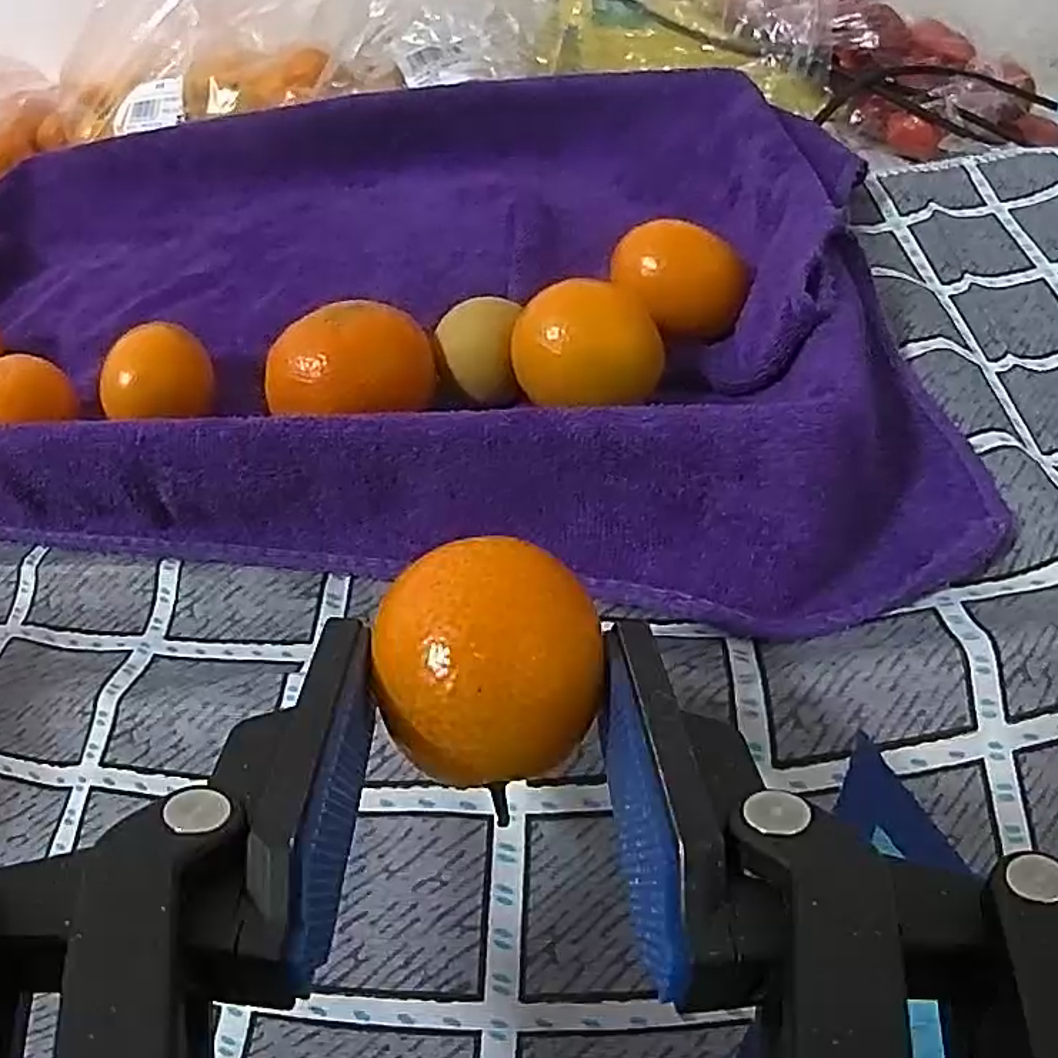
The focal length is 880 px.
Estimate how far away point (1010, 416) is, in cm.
19.3
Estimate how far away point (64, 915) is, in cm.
6.2
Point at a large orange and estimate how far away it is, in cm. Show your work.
Position in the image: (354, 356)
Opposite edges: (266, 360), (433, 353)
Span in the image = sqrt((433 - 266)**2 + (360 - 353)**2) = 167 px
Real span ~ 4.1 cm
Distance from the camera = focal length * real span / span in the image = 880 * 4.1 / 167 = 21.6 cm
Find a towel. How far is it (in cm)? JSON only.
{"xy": [791, 490], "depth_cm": 15.4}
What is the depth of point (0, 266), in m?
0.331
